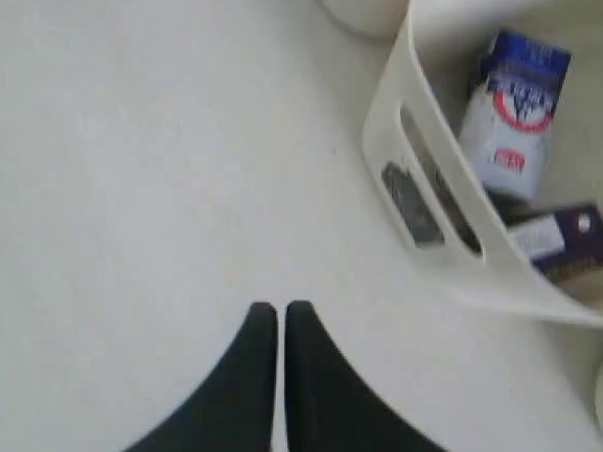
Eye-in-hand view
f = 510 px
Which of these is closer to the viewer: pixel column 180, row 303 or pixel column 224, row 451?
Answer: pixel column 224, row 451
For this image, is pixel column 14, row 337 less than 60 centimetres away from the camera?
Answer: yes
Estimate how far from the lens pixel column 230, row 144 is. Round it.
Answer: around 33 centimetres
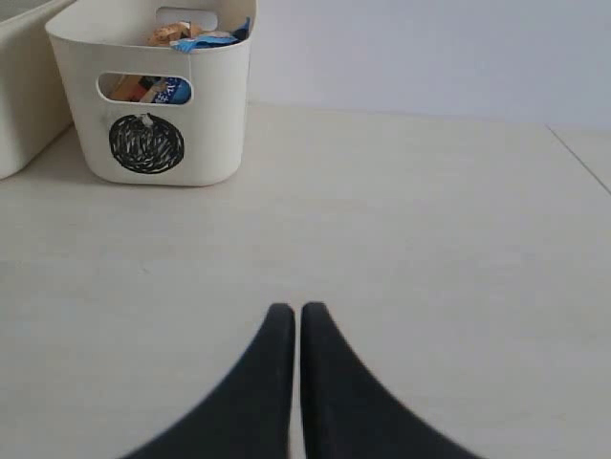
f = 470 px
Which of these is closer to the viewer: pixel column 192, row 265 or pixel column 500, row 444?
Answer: pixel column 500, row 444
For this image, is pixel column 170, row 248 less than 18 centimetres away from the camera?
Answer: no
Estimate how far from the lens pixel column 288, row 111 is. Round it.
Answer: around 64 centimetres
